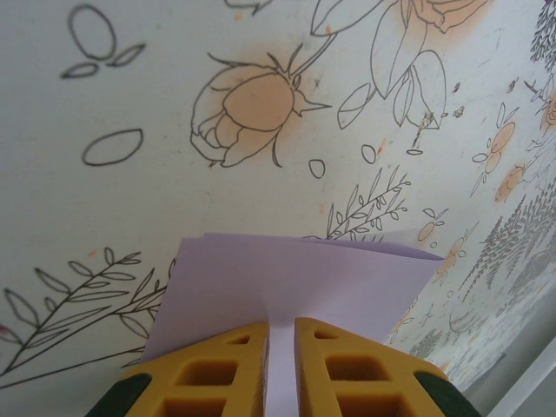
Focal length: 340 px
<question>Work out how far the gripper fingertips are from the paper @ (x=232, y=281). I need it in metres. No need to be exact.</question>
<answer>0.03</answer>
